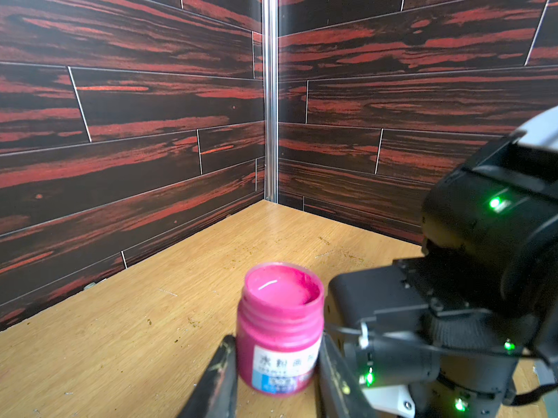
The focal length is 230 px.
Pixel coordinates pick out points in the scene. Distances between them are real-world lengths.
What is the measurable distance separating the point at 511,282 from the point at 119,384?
1.367ft

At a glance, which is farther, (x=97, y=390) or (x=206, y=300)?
(x=206, y=300)

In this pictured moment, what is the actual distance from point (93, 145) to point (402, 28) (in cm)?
66.1

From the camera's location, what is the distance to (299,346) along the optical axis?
0.242 feet

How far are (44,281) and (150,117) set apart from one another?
34.4 centimetres

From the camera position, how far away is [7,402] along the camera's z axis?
27.9cm

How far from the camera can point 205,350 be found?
0.345 meters

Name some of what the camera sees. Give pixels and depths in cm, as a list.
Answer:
- pink paint jar [278,325]: 7.2 cm

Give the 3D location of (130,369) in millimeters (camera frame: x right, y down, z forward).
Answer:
(-208, 210, 317)

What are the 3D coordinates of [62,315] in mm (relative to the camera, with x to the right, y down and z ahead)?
(-379, 174, 394)

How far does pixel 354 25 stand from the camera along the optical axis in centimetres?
56.9

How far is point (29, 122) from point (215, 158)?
14.40 inches

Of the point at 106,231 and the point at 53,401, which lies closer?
the point at 53,401

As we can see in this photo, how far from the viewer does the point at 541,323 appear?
4.57 inches

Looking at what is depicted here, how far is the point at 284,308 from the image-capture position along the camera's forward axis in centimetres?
7.0

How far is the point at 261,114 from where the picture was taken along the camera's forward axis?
76.2 centimetres

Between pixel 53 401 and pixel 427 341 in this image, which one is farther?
pixel 53 401

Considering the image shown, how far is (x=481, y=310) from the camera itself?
0.408 feet
